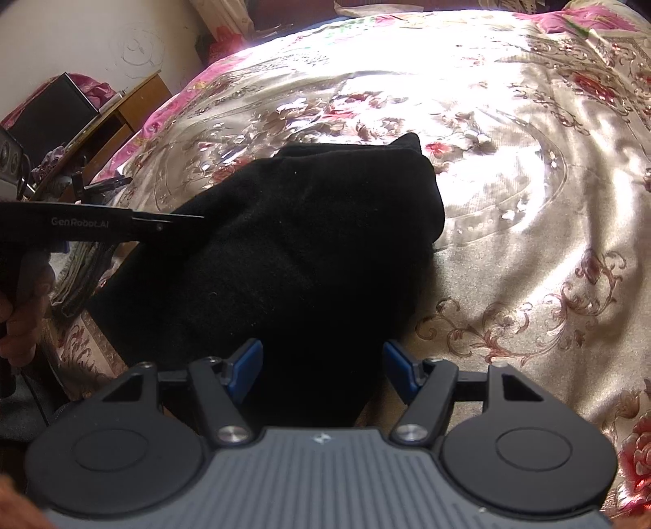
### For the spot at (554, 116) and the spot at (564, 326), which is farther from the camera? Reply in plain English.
Depth comparison of the spot at (554, 116) and the spot at (564, 326): the farther is the spot at (554, 116).

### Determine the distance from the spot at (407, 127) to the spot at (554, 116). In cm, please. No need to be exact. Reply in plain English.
The spot at (554, 116) lies at a distance from the spot at (407, 127) of about 23 cm.

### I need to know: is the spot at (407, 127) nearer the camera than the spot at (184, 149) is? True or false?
true

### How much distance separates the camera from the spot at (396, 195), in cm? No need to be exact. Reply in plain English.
In this image, the depth of the spot at (396, 195) is roughly 16 cm.

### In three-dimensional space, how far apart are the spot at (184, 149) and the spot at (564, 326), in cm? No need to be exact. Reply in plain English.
The vector from the spot at (184, 149) to the spot at (564, 326) has a length of 65 cm.

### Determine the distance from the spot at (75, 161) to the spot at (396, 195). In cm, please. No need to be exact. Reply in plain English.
The spot at (75, 161) and the spot at (396, 195) sit about 164 cm from each other.

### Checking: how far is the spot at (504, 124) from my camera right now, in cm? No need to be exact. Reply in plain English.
The spot at (504, 124) appears at a camera distance of 30 cm.

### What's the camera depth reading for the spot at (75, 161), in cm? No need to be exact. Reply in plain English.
The distance between the camera and the spot at (75, 161) comes out to 107 cm.

